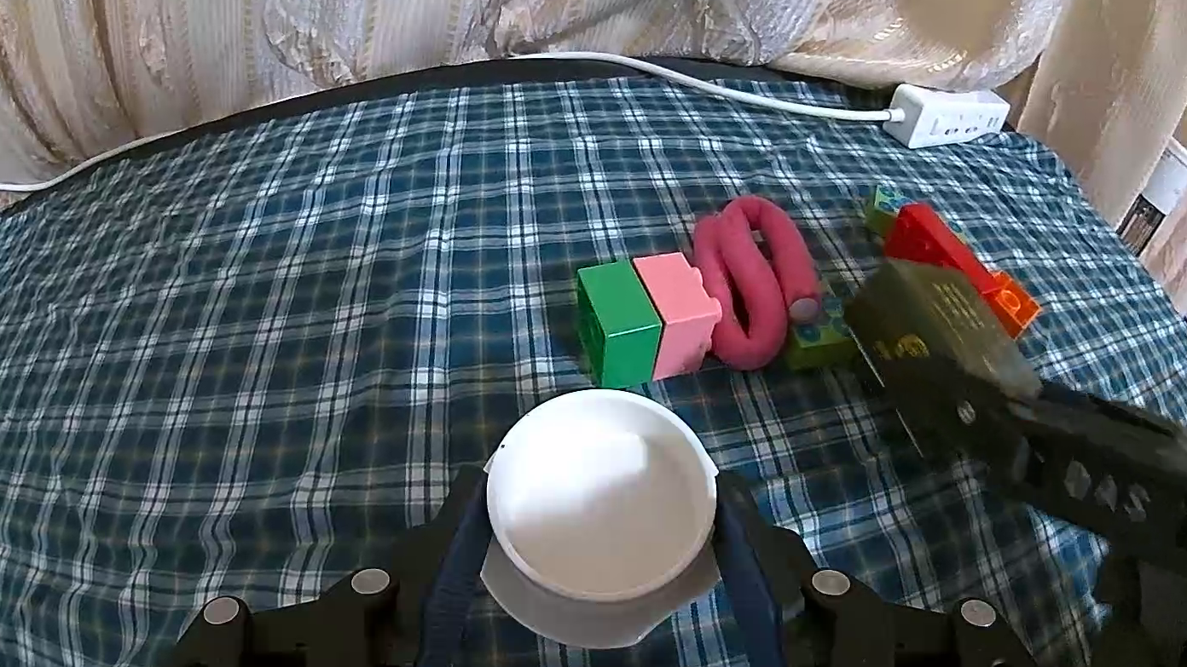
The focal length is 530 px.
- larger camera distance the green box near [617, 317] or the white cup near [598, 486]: green box
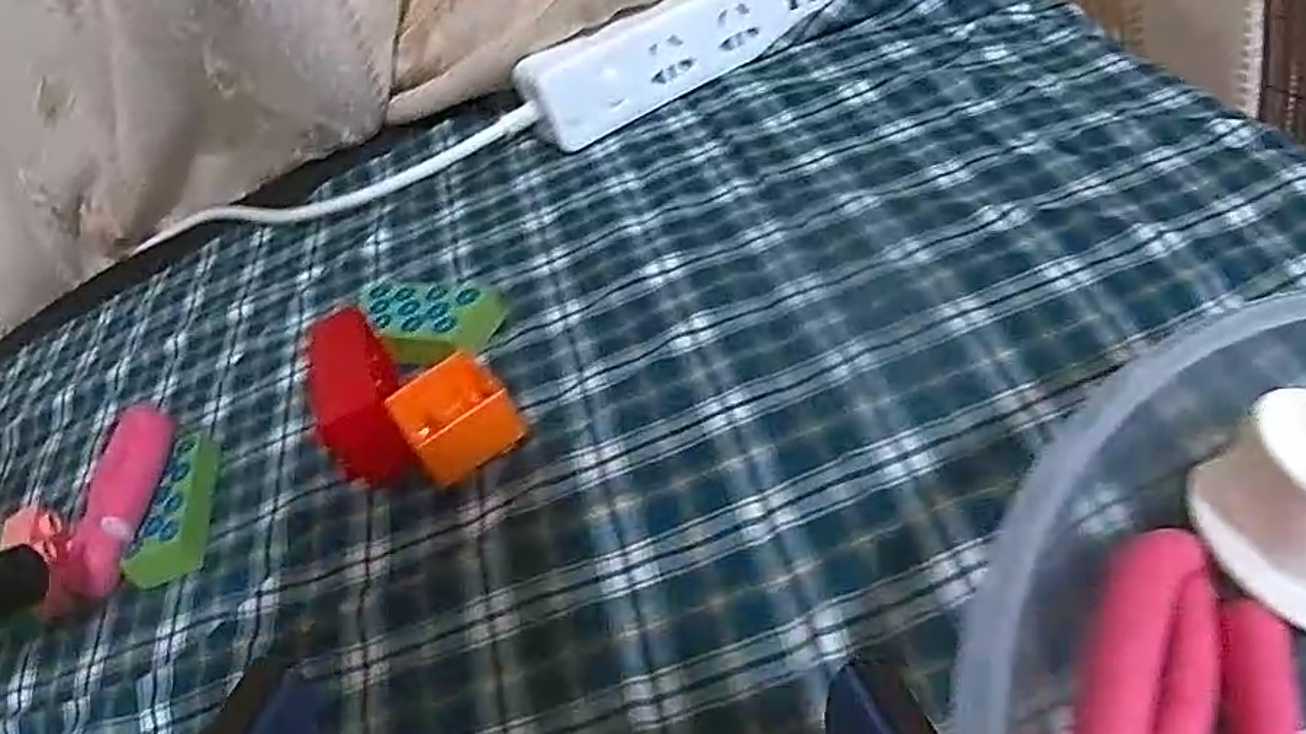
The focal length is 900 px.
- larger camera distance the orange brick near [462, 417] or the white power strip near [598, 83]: white power strip
